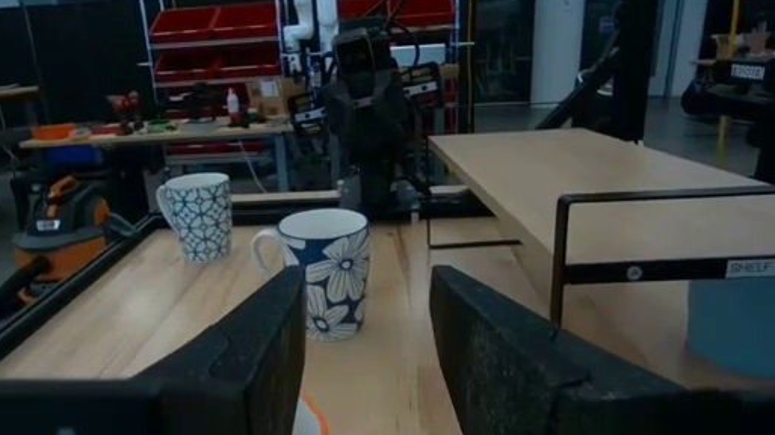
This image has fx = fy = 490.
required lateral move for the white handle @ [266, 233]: left
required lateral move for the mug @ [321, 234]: left
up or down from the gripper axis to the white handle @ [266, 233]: down
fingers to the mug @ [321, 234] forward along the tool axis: 30.5 cm
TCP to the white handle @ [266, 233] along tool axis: 32.7 cm
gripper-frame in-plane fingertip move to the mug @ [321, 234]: 2.2 cm to the left, 11.6 cm down
